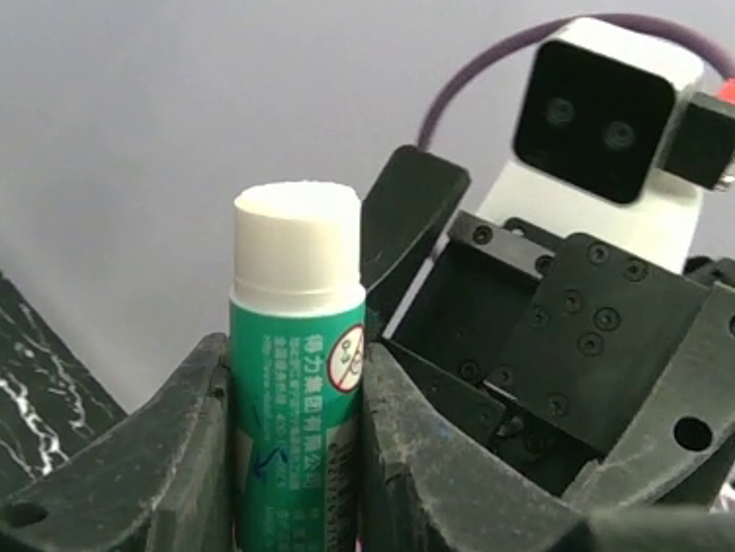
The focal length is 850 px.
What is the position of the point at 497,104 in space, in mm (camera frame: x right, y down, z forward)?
(110, -146, 729)

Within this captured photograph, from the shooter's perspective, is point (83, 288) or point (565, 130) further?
point (83, 288)

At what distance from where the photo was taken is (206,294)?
32.78 inches

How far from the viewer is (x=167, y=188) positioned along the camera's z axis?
80.8cm

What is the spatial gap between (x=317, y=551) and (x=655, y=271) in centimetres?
13.3

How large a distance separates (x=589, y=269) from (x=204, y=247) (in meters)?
0.630

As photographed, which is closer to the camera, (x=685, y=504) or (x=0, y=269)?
(x=685, y=504)

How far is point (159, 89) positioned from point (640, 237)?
2.060ft

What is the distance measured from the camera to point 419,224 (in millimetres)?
223

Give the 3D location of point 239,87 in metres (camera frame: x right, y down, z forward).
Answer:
(-0.119, -0.174, 0.768)

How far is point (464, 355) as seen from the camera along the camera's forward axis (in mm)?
238

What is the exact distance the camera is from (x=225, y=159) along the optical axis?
790mm

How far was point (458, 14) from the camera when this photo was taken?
71.2 centimetres

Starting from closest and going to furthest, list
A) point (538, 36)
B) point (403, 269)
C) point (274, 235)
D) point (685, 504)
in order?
1. point (274, 235)
2. point (685, 504)
3. point (403, 269)
4. point (538, 36)

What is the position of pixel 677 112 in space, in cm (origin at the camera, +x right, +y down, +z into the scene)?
(8.2, -4.4, 23.0)

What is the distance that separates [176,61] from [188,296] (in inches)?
9.01

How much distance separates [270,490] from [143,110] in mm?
722

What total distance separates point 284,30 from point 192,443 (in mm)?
694

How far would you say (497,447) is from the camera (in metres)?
0.224

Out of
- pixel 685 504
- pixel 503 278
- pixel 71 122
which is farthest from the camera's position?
pixel 71 122

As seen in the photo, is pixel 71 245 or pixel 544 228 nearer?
pixel 544 228

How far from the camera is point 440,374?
22.8 cm

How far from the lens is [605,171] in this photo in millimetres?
245
